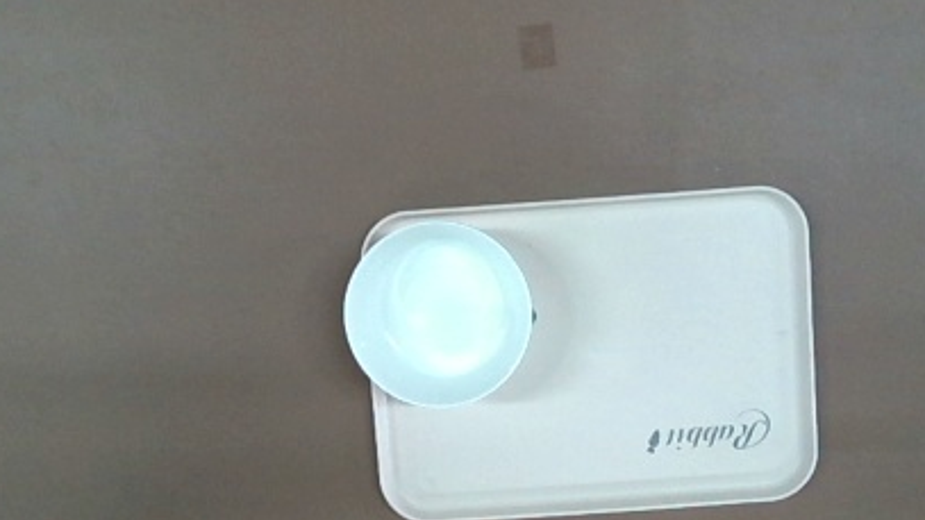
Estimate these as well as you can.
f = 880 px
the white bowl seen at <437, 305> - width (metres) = 0.120
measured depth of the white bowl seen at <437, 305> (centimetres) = 59.3
